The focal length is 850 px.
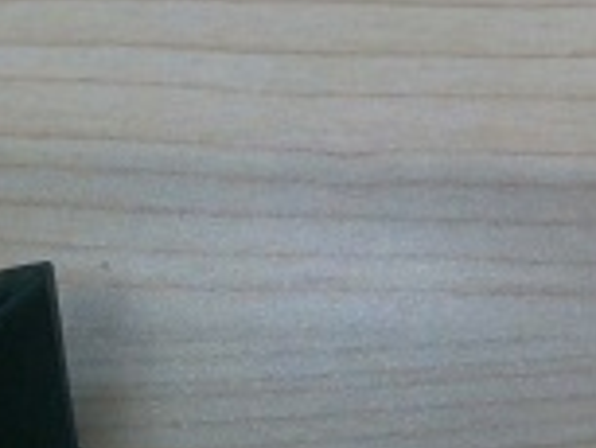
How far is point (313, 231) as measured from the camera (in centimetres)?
11.7

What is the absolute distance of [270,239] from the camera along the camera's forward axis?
0.384 ft

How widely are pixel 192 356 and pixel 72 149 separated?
0.04 m

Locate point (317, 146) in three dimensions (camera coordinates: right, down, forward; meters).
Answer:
(0.003, -0.011, 0.122)

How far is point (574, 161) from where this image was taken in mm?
116

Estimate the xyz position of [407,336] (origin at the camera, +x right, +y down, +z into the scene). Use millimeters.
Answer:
(14, 15, 109)

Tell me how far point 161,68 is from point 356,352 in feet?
0.17

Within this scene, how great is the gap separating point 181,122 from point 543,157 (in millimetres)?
52

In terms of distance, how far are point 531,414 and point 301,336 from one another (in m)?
0.03

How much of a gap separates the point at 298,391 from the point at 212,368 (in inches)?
0.46

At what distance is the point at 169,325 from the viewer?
11.4 cm

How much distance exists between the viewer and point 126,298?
0.12 m

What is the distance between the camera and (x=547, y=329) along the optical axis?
107 mm

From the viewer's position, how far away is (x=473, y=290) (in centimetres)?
11.1

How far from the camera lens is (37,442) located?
0.267ft

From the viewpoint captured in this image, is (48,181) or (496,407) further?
(48,181)

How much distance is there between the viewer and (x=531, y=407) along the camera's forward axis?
10.3 centimetres

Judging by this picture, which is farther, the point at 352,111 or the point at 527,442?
the point at 352,111

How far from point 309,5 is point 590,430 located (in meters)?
0.08

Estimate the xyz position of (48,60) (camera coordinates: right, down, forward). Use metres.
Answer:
(-0.037, -0.024, 0.134)

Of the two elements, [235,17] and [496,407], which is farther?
[235,17]
